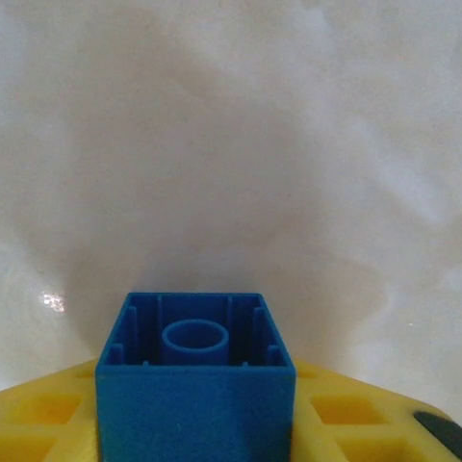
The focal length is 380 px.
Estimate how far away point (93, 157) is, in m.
0.08
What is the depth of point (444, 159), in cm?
8.2
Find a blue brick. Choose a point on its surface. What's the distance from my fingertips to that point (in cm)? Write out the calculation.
Where the fingertips would meet: pixel (195, 372), depth: about 9.4 cm
Blue brick: pixel (194, 370), depth: about 6.1 cm
Forward = object depth - fingertip depth = 6.1 - 9.4 = -3.3 cm
Right of the fingertips: about 0.0 cm
Down from the fingertips: about -1.2 cm
Straight-line distance = sqrt(forward^2 + right^2 + down^2) = sqrt((-3.3)^2 + 0.0^2 + (-1.2)^2) = 3.5 cm
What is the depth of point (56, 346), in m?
0.09
